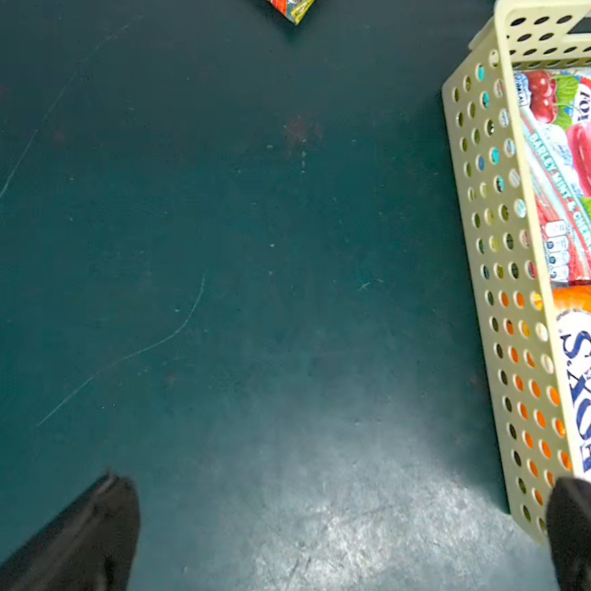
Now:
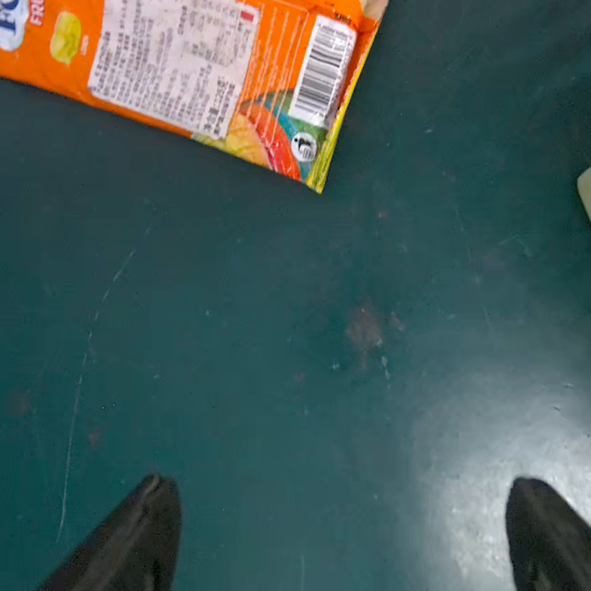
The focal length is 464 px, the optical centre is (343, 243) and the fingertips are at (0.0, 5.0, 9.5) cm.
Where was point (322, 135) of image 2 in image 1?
out of view
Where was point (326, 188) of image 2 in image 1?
[300, 23]
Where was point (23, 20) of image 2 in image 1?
out of view
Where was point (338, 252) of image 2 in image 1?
[291, 73]
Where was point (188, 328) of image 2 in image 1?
[169, 82]
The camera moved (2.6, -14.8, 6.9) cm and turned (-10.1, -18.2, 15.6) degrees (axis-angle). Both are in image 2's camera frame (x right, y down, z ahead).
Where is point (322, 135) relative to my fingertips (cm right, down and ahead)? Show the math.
In image 1: out of view, so can't triangulate
Estimated depth ≈ 17.6 cm
Right of the camera ≈ -0.8 cm
Down from the camera ≈ -3.8 cm
Offset = (right, down, depth) - fingertips = (-0.8, -3.8, 17.6) - (0.0, 5.0, 9.5) = (-0.8, -8.8, 8.1) cm
Would closing now pinch that exact spot? no
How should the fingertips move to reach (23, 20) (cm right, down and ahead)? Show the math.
In image 1: out of view, so can't triangulate
Estimated depth ≈ 18.1 cm
Right of the camera ≈ -12.5 cm
Down from the camera ≈ -8.2 cm
Offset = (right, down, depth) - fingertips = (-12.5, -8.2, 18.1) - (0.0, 5.0, 9.5) = (-12.5, -13.2, 8.6) cm
Would closing now pinch that exact spot? no
